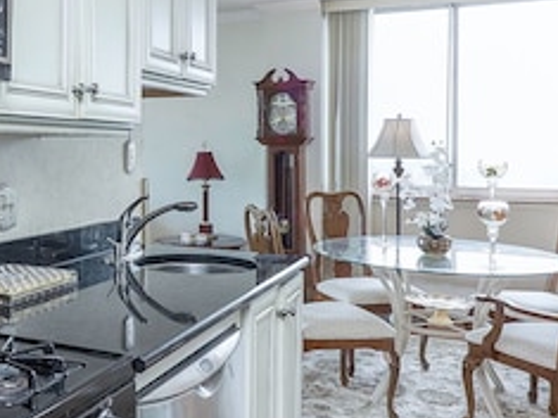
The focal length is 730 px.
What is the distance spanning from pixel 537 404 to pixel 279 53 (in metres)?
3.14

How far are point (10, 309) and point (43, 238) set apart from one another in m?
0.63

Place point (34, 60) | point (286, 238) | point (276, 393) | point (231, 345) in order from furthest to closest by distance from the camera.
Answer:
point (286, 238)
point (276, 393)
point (231, 345)
point (34, 60)

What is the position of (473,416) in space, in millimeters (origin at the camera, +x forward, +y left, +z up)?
(3573, -812, -911)

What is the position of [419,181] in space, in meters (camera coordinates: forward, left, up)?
(5.71, -0.96, 0.21)

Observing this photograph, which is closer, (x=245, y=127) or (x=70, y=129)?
(x=70, y=129)

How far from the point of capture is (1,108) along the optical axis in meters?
1.36

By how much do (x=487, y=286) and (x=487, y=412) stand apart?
0.72 meters

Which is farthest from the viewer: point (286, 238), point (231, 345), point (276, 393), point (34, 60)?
point (286, 238)

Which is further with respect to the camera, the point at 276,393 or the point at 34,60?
the point at 276,393

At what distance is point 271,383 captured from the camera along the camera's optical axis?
2124mm

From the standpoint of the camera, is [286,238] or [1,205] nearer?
[1,205]

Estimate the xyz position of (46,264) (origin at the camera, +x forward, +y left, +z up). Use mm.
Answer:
(2079, 689, -168)

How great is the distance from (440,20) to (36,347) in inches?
200

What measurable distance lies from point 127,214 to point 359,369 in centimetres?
241

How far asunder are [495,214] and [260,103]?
2018 mm

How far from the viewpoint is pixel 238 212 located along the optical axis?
5.98 meters

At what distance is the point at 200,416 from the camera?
1552 millimetres

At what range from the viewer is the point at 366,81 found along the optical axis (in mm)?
5767

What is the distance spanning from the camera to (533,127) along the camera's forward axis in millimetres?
5626

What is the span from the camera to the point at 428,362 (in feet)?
14.9

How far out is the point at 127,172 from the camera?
263 centimetres

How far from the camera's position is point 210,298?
1.77 metres
